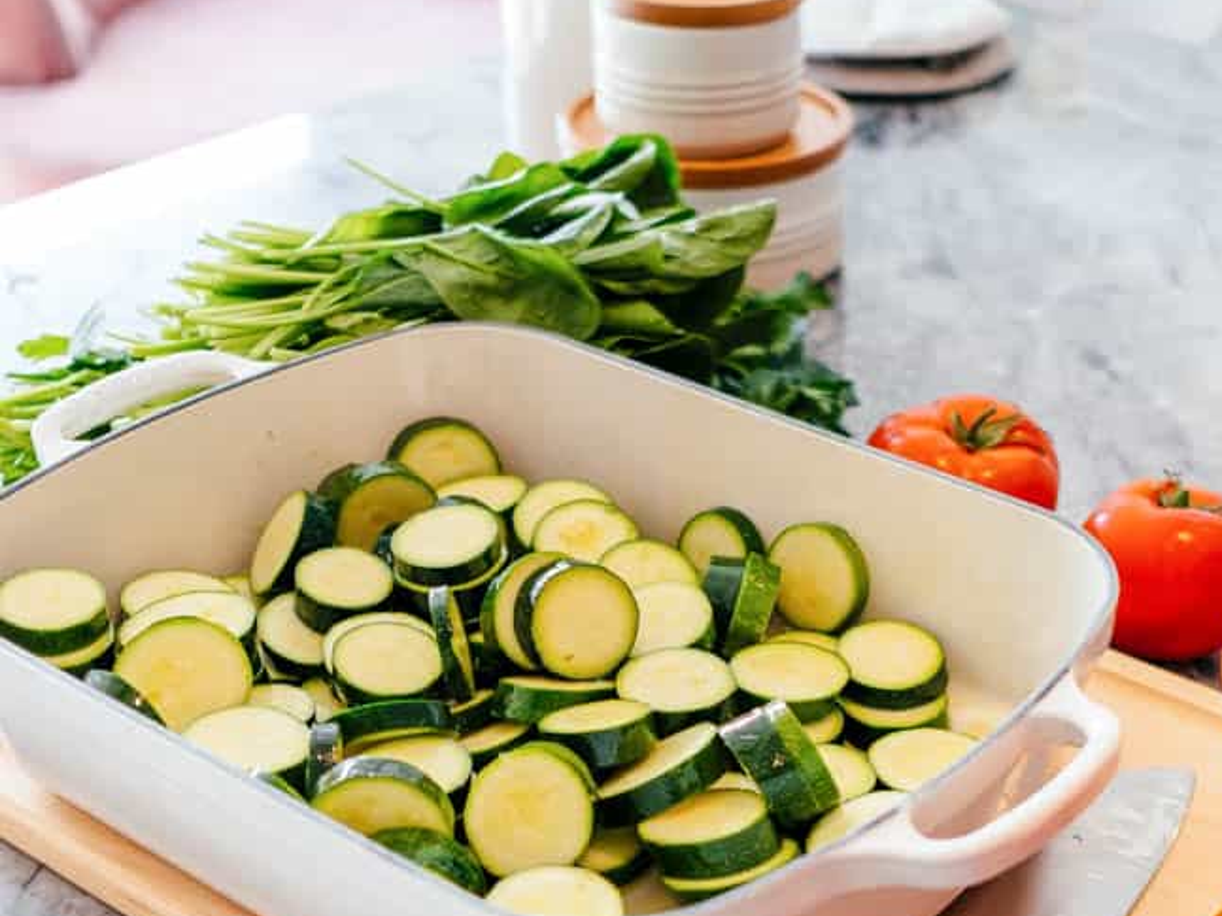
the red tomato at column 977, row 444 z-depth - 1.3 m
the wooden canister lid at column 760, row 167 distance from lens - 1.4 m
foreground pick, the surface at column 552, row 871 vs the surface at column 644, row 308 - The surface at column 552, row 871
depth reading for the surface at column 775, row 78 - 1.4 m
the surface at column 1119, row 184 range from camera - 1.6 m
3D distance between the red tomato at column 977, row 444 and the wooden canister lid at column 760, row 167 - 0.2 m
